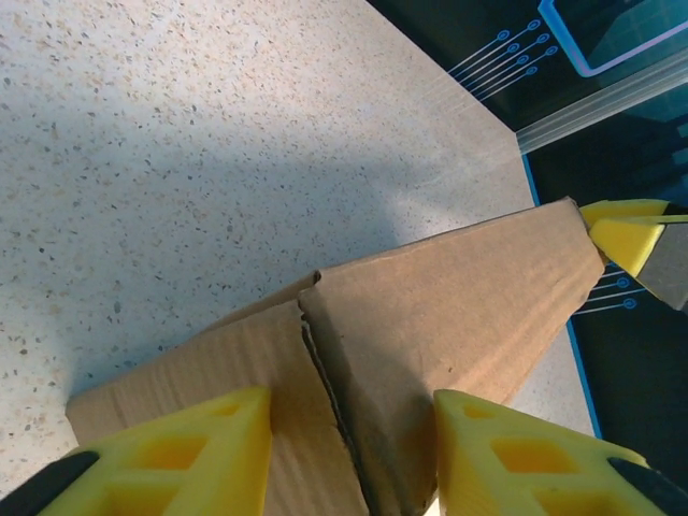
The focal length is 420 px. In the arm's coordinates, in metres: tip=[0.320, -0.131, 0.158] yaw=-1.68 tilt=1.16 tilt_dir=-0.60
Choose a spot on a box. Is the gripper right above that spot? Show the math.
Box: at (459, 309)
Going straight down, the gripper lands at: (349, 411)
Gap right in the image ≈ 0.040 m
Gap up in the image ≈ 0.033 m
Image right, in the arm's axes = (cos(yaw), sin(yaw)) = (cos(-1.68), sin(-1.68)) = (-0.109, -0.994)
Image up, in the arm's axes = (-sin(yaw), cos(yaw)) = (0.994, -0.109)
Move = gap right × image right + gap up × image up = 0.040 × (-0.109, -0.994) + 0.033 × (0.994, -0.109) = (0.028, -0.043) m
New position = tip + move = (0.320, -0.131) + (0.028, -0.043) = (0.348, -0.174) m
Length of the move = √(0.028² + (-0.043)²) = 0.051 m
Lined up (within 0.02 m)? 0.051 ≥ 0.02, so no
